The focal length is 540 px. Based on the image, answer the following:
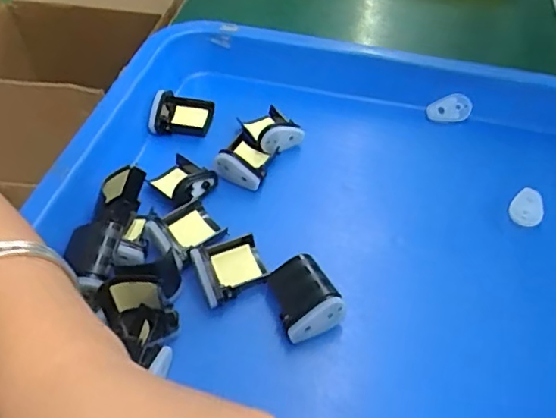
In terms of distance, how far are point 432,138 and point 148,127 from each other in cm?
21.9

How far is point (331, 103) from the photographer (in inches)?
17.41

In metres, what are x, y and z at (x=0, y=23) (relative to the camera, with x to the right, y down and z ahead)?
(-0.580, -0.390, 1.148)

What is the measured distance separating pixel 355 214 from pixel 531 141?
6.45 inches

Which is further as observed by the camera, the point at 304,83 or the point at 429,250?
the point at 304,83

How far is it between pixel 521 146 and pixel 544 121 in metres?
0.030

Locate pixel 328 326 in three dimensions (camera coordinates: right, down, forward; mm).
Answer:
(29, 66, 306)

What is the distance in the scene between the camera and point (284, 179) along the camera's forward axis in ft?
1.289

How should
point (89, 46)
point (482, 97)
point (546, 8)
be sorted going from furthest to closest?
point (89, 46) > point (546, 8) > point (482, 97)

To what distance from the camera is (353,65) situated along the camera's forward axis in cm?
43.2

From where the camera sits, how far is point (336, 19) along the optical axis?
540 mm

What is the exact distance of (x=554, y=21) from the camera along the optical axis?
0.575m

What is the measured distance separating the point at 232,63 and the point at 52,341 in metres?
0.316

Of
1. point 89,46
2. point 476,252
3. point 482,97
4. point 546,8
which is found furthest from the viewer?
point 89,46

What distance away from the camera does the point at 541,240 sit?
35.5 centimetres

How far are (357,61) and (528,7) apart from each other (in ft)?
0.947

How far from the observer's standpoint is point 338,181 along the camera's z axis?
0.388m

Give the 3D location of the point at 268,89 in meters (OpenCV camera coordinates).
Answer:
(-0.008, -0.101, 0.453)

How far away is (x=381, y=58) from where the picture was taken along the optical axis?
0.427 metres

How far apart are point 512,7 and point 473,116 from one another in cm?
25.3

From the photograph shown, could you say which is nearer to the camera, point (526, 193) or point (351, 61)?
point (526, 193)

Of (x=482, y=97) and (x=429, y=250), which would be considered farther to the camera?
(x=482, y=97)

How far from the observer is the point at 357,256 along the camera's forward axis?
34.9cm
